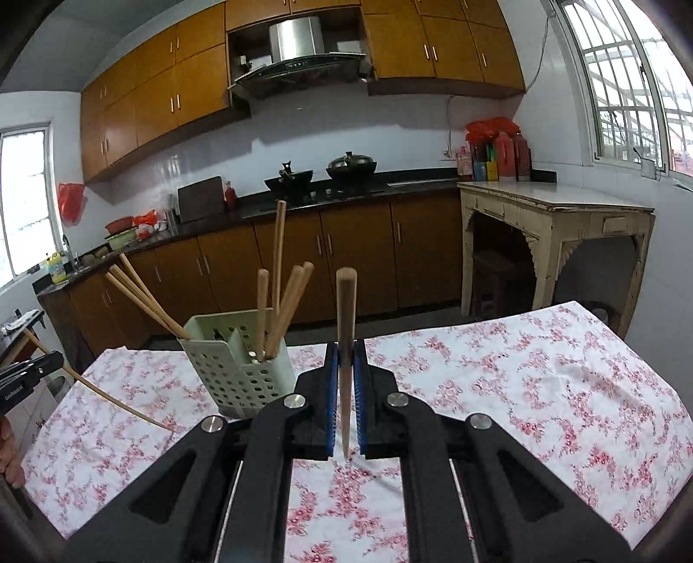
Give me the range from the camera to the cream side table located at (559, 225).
About 61.2 centimeters

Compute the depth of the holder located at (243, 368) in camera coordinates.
About 29.4 centimeters

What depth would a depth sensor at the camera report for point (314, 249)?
About 148.7 centimeters

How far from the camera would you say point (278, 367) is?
About 30.8 centimeters

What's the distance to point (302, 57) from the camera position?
About 112.4 centimeters

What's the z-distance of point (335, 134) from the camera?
About 173.8 centimeters

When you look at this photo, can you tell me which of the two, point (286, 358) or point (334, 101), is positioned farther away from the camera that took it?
Point (334, 101)

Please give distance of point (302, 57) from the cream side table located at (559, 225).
About 152.5 centimeters

